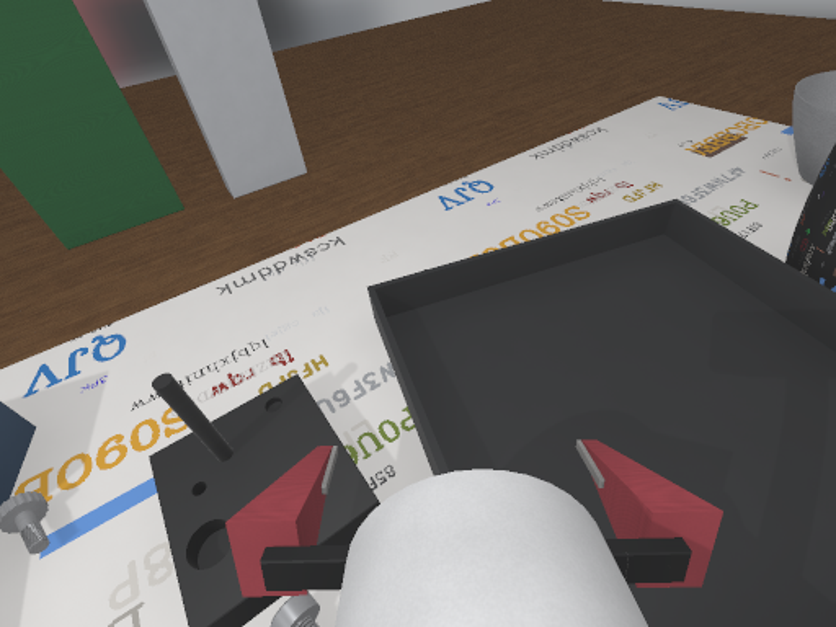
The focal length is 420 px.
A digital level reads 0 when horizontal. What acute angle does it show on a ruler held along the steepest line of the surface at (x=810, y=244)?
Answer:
82°.
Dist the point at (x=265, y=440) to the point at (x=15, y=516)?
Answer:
13 cm.
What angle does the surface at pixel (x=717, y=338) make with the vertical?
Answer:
90°.
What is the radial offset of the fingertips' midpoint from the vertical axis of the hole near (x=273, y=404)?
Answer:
11 cm.
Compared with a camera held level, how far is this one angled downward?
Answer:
44°.
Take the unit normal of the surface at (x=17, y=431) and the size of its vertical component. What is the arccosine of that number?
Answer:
90°.
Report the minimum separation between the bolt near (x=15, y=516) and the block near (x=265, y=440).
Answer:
5 cm.
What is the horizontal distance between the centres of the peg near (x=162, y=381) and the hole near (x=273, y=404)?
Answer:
3 cm.
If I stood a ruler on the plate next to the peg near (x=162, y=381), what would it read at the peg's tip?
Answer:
6 cm.
